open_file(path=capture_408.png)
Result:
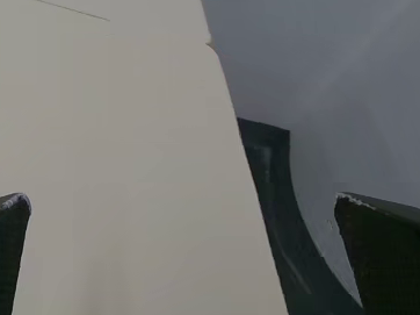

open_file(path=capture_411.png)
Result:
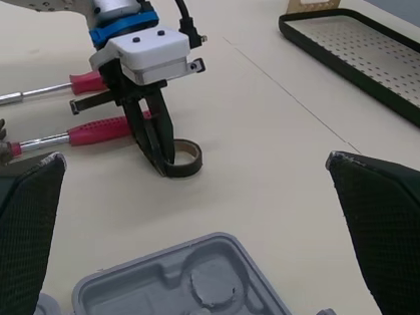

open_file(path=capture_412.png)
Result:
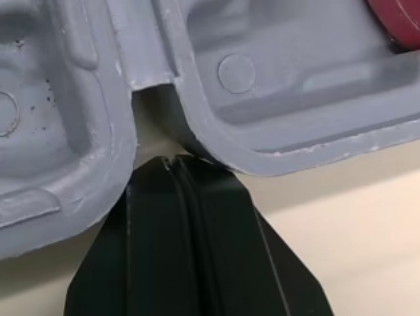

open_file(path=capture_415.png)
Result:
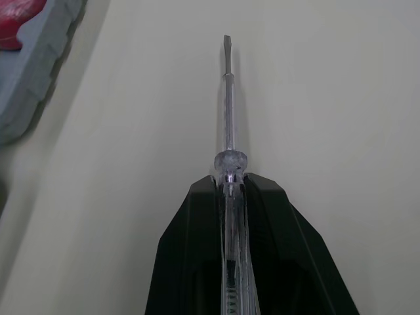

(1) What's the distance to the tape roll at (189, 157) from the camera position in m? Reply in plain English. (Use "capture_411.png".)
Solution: Maybe 0.361 m.
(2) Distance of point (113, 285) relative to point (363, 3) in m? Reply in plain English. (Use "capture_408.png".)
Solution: Approximately 0.843 m.
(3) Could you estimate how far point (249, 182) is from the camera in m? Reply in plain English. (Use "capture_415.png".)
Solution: I'd say 0.087 m.
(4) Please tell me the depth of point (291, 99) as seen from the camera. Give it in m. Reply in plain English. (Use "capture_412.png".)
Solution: 0.105 m from the camera.
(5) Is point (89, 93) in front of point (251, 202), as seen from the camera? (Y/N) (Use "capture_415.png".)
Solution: N
